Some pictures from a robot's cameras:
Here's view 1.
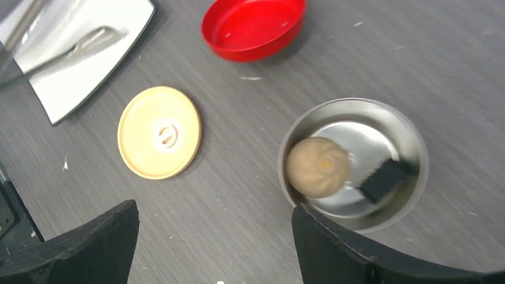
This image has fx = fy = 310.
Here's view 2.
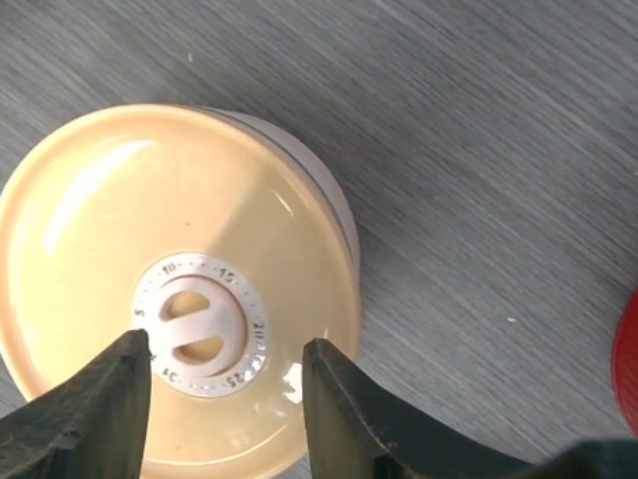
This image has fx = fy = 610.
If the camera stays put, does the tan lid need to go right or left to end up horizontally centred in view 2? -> right
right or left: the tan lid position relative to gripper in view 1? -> left
